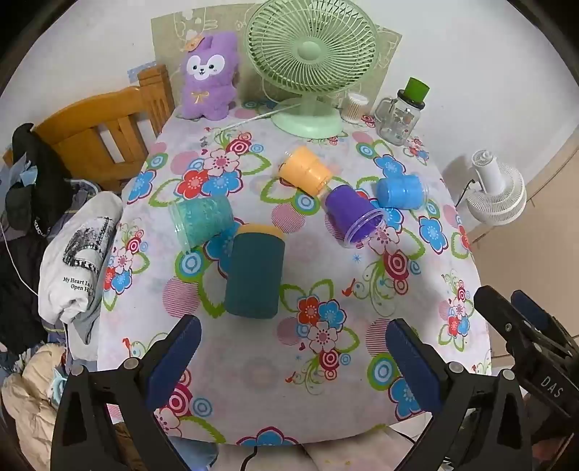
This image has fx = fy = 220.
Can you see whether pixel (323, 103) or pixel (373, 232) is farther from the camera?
pixel (323, 103)

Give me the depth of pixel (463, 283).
roughly 34.3 cm

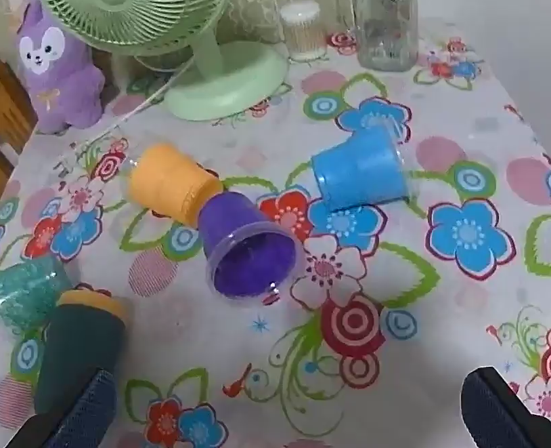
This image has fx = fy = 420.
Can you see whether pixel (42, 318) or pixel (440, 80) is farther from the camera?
pixel (440, 80)

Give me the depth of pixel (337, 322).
roughly 31.4 cm

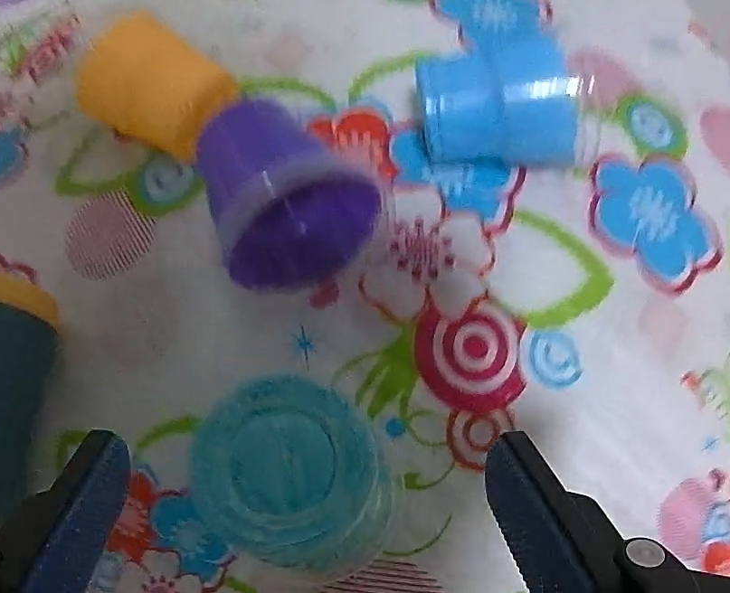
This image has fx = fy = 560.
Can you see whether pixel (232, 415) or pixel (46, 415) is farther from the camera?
pixel (46, 415)

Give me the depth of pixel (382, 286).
roughly 25.6 cm

